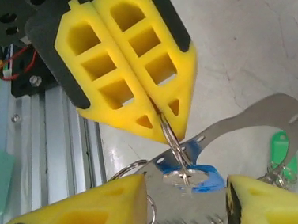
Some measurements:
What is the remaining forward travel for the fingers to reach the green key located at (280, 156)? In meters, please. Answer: 0.152
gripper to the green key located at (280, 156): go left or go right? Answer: right
